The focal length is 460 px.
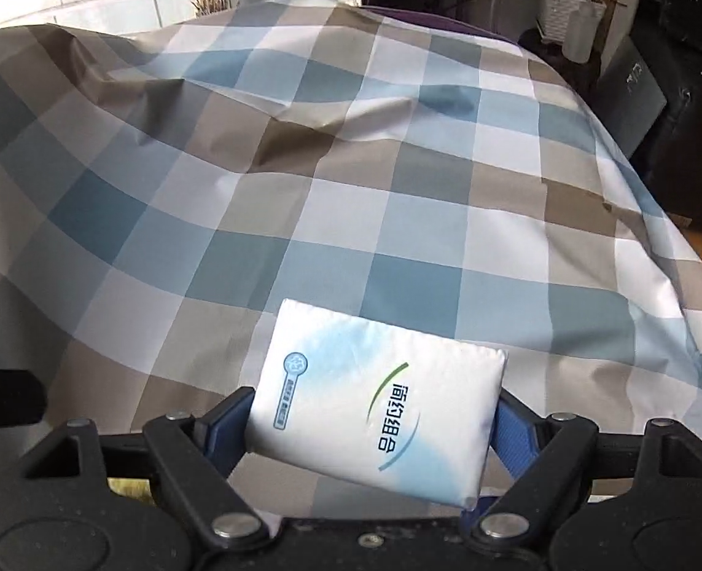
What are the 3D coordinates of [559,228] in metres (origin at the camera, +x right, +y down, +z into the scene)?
(0.163, -0.045, 0.332)

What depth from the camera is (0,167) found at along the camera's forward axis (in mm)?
244

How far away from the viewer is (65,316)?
265 mm

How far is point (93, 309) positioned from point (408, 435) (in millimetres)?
259

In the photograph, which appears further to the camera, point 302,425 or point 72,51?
point 72,51

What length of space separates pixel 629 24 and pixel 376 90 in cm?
81.3

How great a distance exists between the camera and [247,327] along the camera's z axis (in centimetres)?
29.4

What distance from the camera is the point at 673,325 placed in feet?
0.928

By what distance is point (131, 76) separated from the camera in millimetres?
362

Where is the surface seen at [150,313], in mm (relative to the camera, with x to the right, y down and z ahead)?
(-141, 20, 301)

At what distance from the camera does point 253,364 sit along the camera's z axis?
0.279 metres

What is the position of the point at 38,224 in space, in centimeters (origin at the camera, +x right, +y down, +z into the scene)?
(-22.2, -4.3, 26.7)

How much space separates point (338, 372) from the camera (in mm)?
120

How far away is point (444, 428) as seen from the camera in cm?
11.4

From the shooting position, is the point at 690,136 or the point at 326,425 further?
the point at 690,136

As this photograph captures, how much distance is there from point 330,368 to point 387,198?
250 millimetres

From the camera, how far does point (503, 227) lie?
1.090ft

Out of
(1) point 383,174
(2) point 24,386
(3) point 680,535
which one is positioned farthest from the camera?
(1) point 383,174

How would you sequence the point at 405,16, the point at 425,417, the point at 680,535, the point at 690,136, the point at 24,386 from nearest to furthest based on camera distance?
1. the point at 680,535
2. the point at 425,417
3. the point at 24,386
4. the point at 405,16
5. the point at 690,136

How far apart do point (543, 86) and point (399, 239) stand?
0.296 metres

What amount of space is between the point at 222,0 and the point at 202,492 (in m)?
1.209

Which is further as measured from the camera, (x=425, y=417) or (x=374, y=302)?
(x=374, y=302)

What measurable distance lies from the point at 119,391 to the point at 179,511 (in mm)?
240
